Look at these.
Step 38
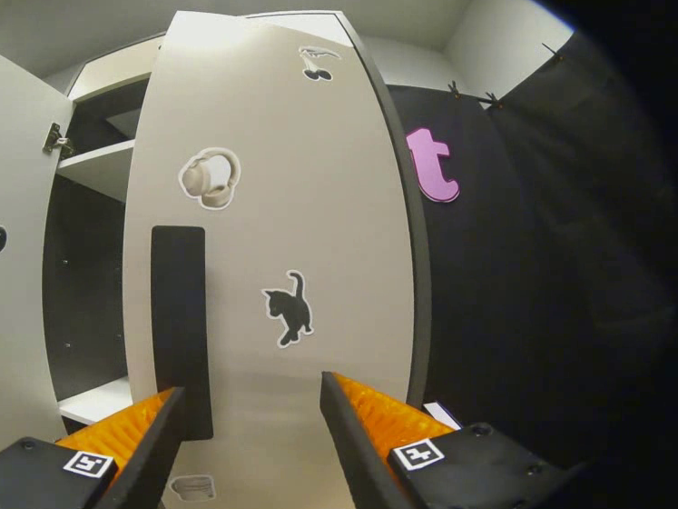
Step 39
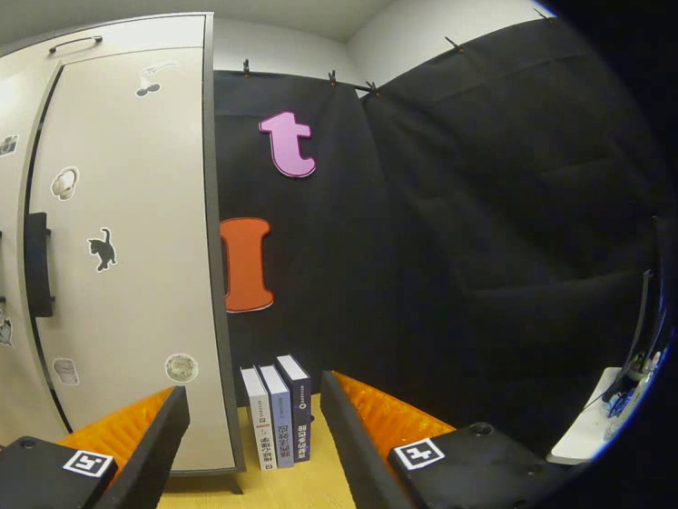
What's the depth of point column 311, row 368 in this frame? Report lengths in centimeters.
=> 85.0 centimetres
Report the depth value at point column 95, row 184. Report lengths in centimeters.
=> 23.2 centimetres
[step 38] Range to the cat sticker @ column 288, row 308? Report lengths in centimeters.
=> 21.8 centimetres
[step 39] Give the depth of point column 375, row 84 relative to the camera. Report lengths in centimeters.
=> 108.2 centimetres
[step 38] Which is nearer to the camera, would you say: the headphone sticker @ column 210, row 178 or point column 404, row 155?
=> The headphone sticker @ column 210, row 178
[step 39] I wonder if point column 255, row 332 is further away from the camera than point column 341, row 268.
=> No
